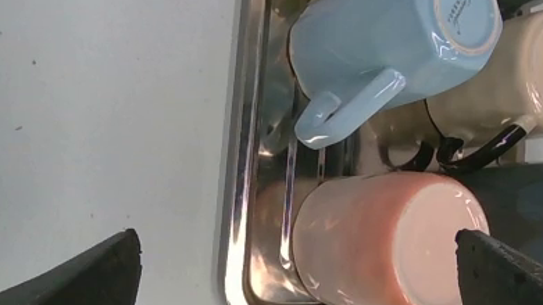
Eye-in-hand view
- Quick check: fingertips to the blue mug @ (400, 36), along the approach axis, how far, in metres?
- The approach-axis offset between the TCP and the blue mug @ (400, 36) is 0.147 metres.
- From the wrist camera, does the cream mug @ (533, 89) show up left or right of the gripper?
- Compared with the jaws, the cream mug @ (533, 89) is off to the right.
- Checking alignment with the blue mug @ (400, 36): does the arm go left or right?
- Relative to the gripper, the blue mug @ (400, 36) is on the right.
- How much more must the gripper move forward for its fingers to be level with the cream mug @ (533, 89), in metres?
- Projected onto the approach axis, the distance from the fingertips to the cream mug @ (533, 89) comes to 0.179 metres.
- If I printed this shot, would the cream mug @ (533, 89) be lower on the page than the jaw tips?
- No.
